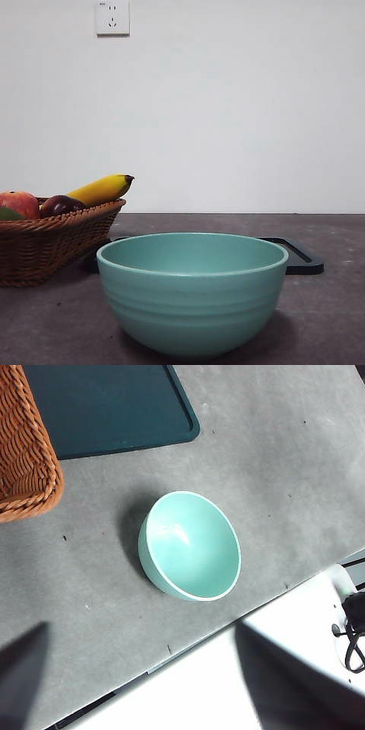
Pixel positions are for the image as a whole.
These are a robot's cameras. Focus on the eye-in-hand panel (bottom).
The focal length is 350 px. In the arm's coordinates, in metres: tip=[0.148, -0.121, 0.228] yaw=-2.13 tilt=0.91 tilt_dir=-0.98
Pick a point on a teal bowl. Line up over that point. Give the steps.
Teal bowl: pixel (192, 546)
Spot straight below the gripper: (28, 679)
Error right in the picture ≈ 0.170 m
Error up in the picture ≈ 0.155 m
Picture right, in the arm's axes = (cos(yaw), sin(yaw)) = (cos(-2.13), sin(-2.13)) = (-0.531, -0.848)
Picture up, in the arm's axes = (-sin(yaw), cos(yaw)) = (0.848, -0.531)
Move = error right × picture right + error up × picture up = 0.170 × (-0.531, -0.848) + 0.155 × (0.848, -0.531) = (0.041, -0.226) m
Target = tip + move = (0.148, -0.121) + (0.041, -0.226) = (0.189, -0.347) m
Length of the move = √(0.041² + (-0.226)²) = 0.230 m
Lined up to begin with (within 0.02 m)? 0.230 ≥ 0.02, so no
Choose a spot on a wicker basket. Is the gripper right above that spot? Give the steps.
Wicker basket: pixel (5, 451)
Spot straight below the gripper: (28, 679)
Error right in the picture ≈ -0.053 m
Error up in the picture ≈ 0.194 m
Picture right, in the arm's axes = (cos(yaw), sin(yaw)) = (cos(-2.13), sin(-2.13)) = (-0.531, -0.848)
Picture up, in the arm's axes = (-sin(yaw), cos(yaw)) = (0.848, -0.531)
Move = error right × picture right + error up × picture up = -0.053 × (-0.531, -0.848) + 0.194 × (0.848, -0.531) = (0.193, -0.058) m
Target = tip + move = (0.148, -0.121) + (0.193, -0.058) = (0.341, -0.179) m
Length of the move = √(0.193² + (-0.058)²) = 0.202 m
Lined up (within 0.02 m)? 0.202 ≥ 0.02, so no
